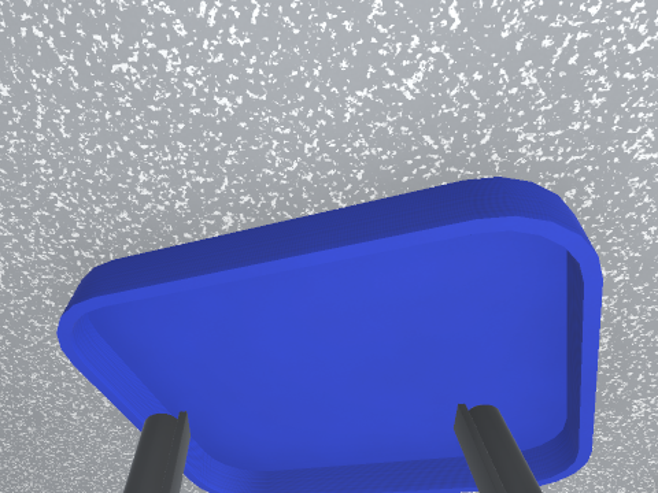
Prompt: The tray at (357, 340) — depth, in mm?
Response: 153 mm

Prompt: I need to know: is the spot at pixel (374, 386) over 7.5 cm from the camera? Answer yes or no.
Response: yes

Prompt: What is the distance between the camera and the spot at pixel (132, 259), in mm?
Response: 134 mm

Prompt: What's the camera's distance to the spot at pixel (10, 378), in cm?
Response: 18.0 cm

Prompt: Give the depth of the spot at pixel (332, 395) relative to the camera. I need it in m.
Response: 0.173 m

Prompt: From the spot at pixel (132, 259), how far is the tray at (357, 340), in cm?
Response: 7.0 cm

